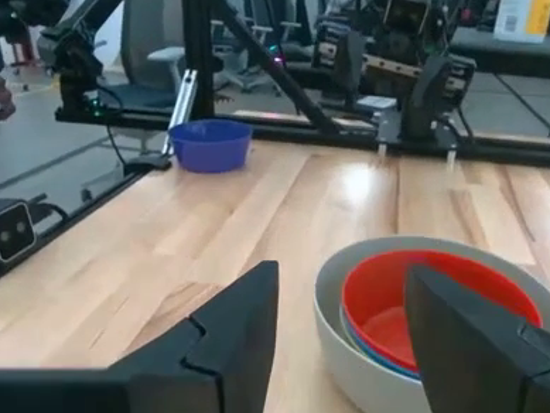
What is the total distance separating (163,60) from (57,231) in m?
2.10

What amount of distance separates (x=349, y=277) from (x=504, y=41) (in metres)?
1.01

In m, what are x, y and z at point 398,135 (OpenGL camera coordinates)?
(0.211, 0.122, -0.769)

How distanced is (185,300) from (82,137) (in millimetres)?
3317

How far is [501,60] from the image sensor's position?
102.6 centimetres

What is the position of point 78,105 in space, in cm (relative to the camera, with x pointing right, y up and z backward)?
(-37.1, 19.2, -89.1)

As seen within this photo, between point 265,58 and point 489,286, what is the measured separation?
564mm

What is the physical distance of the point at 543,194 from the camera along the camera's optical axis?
60.7cm

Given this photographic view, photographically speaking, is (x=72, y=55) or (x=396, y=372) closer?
(x=396, y=372)

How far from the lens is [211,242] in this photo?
0.48 metres

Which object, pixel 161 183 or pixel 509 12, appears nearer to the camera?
pixel 161 183

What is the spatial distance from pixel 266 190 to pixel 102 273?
0.25m

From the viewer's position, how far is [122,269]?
0.43m

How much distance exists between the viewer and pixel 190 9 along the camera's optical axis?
74.1 centimetres

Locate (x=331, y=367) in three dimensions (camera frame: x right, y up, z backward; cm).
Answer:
(3.5, -9.8, -28.0)

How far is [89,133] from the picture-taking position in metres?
3.50

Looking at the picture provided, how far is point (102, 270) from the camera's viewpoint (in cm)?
42.9

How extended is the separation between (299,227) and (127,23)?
2338 millimetres

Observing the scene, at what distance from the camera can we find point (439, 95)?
0.52 metres

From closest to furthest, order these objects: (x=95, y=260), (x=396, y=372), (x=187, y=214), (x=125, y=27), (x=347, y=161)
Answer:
(x=396, y=372)
(x=95, y=260)
(x=187, y=214)
(x=347, y=161)
(x=125, y=27)

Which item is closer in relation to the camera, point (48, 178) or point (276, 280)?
point (276, 280)

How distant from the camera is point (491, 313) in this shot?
7.5cm

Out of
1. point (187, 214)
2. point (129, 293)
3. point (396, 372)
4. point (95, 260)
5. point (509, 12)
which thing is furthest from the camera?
point (509, 12)
